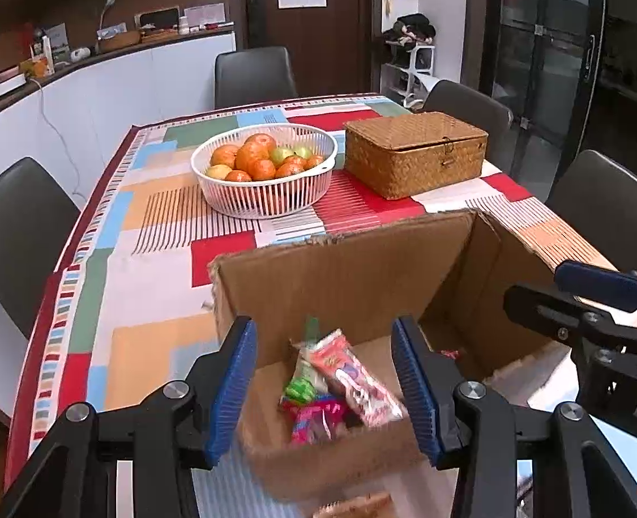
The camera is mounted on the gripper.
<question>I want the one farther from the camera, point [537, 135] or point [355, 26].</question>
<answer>point [355, 26]</answer>
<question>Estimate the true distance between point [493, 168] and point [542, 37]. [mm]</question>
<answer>1160mm</answer>
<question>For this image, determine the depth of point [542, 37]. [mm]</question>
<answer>1133mm</answer>
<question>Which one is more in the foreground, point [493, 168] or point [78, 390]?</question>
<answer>point [78, 390]</answer>
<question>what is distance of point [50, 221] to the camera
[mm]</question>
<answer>684mm</answer>
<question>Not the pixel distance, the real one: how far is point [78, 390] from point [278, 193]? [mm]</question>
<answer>384mm</answer>
